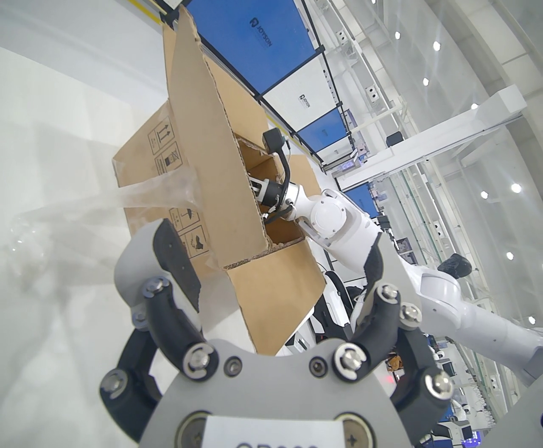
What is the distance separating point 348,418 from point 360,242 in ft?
1.270

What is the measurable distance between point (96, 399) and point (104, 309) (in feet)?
0.327

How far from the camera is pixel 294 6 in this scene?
1914 mm

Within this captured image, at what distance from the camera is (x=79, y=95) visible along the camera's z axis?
309 mm

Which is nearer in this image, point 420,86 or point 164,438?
point 164,438

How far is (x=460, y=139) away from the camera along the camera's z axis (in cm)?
420.1

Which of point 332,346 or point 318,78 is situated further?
point 318,78

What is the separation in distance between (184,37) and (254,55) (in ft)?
9.274

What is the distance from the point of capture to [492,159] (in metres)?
4.559

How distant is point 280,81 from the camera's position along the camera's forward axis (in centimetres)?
280.6

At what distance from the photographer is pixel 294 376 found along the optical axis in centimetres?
5.6

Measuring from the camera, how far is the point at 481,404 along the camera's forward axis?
3.880 m

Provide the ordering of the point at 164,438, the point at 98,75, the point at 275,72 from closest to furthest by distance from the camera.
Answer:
the point at 164,438
the point at 98,75
the point at 275,72

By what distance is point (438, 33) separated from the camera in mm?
4226

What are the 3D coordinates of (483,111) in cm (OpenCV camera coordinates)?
(427.6, -234.4, 380.2)

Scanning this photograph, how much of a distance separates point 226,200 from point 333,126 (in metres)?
4.693

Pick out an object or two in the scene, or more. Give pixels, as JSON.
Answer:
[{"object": "box", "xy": [203, 161]}]

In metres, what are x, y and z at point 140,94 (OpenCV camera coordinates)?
(-0.844, -0.800, 1.193)
